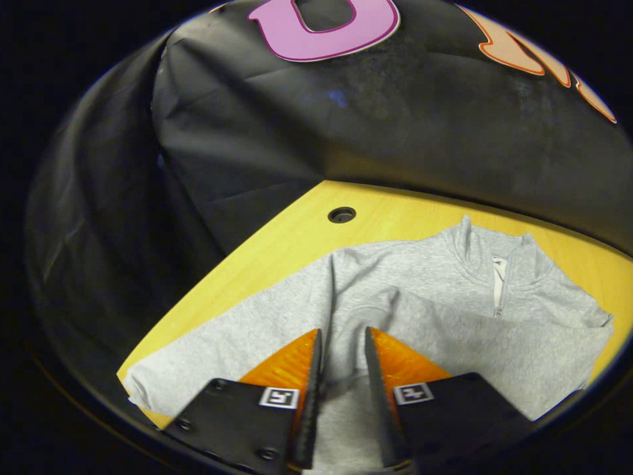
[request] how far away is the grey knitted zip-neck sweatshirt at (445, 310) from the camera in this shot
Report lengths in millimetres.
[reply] 190
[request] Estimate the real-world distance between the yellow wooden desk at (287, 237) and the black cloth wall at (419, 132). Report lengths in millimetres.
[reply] 324
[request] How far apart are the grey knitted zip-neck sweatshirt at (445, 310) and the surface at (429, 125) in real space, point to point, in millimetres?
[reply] 321
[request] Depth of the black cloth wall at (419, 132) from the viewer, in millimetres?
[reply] 290
